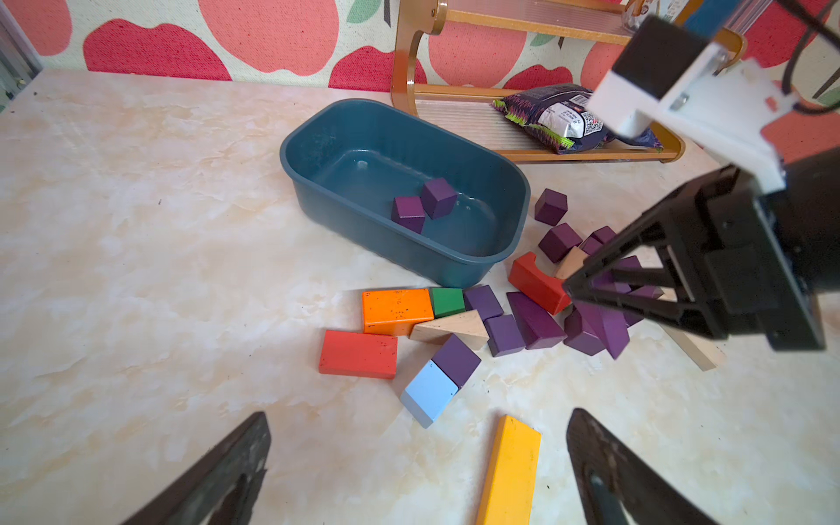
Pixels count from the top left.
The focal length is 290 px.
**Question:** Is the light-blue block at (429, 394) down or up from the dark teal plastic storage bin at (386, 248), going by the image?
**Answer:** down

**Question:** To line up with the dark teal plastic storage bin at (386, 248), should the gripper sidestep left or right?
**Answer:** left

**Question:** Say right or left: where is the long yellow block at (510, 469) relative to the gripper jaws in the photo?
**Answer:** right

